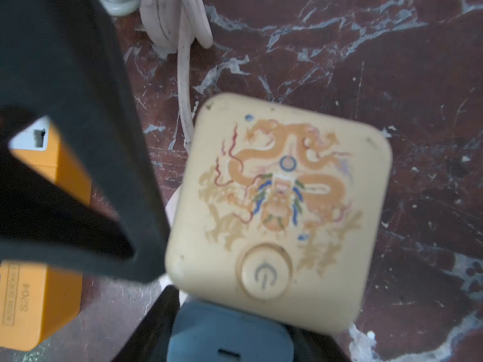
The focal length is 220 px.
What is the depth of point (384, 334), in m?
0.137
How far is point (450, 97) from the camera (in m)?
0.138
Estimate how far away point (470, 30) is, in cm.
13.8
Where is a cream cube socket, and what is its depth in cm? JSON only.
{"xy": [277, 210], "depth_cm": 5.9}
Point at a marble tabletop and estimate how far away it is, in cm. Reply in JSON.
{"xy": [428, 77], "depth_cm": 13.9}
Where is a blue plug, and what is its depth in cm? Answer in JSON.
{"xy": [211, 333], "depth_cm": 7.2}
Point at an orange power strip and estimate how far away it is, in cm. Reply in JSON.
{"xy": [27, 303], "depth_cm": 12.9}
